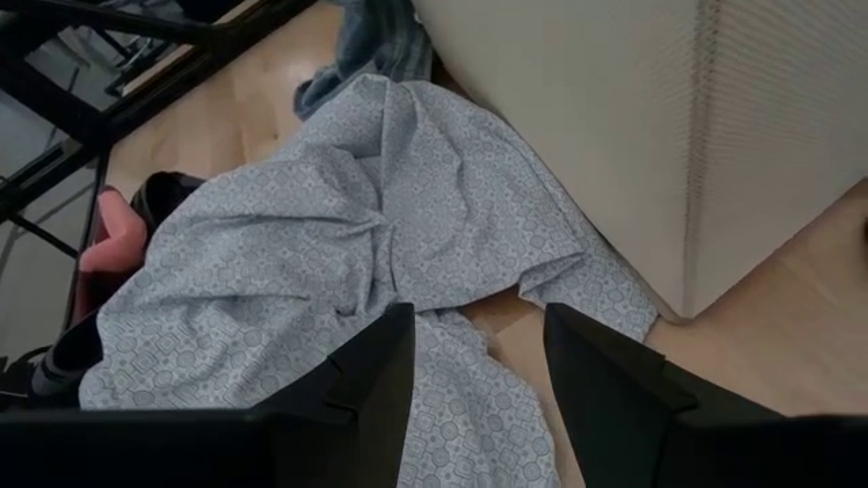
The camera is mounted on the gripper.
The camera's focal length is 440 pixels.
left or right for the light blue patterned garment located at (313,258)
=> Should be left.
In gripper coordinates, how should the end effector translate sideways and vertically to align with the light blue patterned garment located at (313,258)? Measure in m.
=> It's 0.074 m to the left and 0.030 m down.
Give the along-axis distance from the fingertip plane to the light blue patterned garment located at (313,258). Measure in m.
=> That'd be 0.114 m.
